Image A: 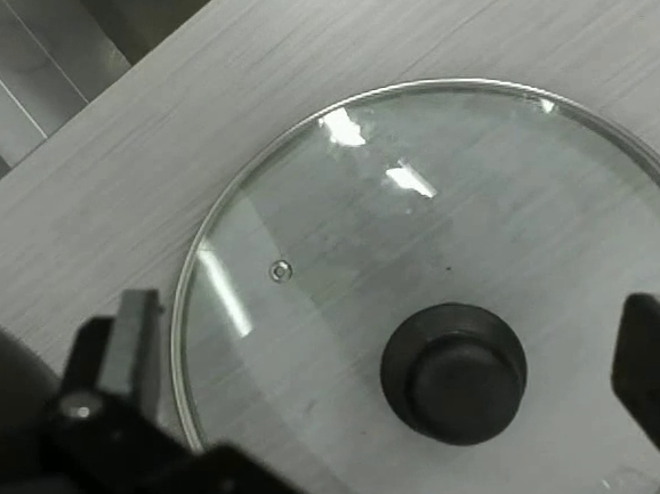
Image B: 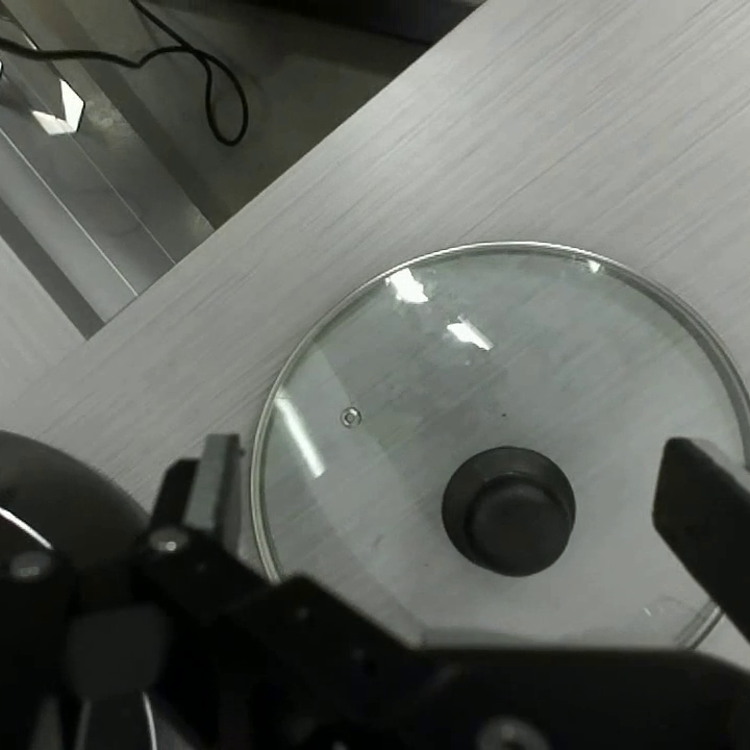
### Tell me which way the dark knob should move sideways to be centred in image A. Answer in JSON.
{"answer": "left"}

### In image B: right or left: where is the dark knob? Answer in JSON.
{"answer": "right"}

